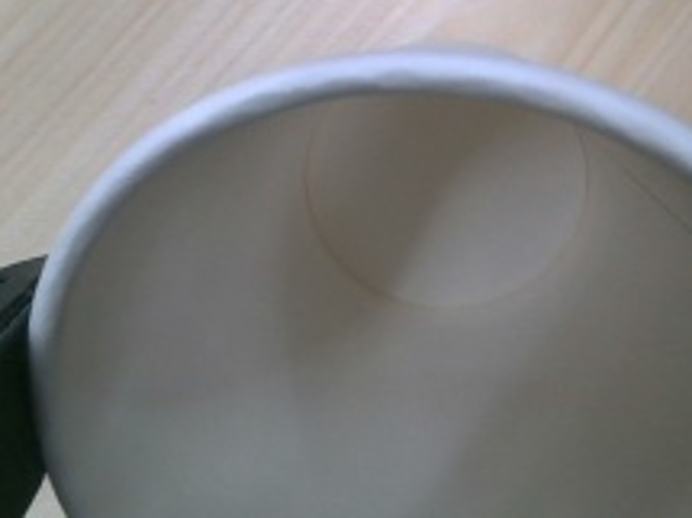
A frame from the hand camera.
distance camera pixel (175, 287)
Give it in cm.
The camera is 9.5 cm from pixel (175, 287).
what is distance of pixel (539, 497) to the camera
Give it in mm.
I'd say 97 mm.
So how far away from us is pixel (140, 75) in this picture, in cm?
It's roughly 19.2 cm from the lens.
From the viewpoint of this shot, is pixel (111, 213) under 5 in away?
yes
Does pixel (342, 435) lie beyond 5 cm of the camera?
yes
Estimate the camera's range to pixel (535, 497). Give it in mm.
Close to 98 mm.
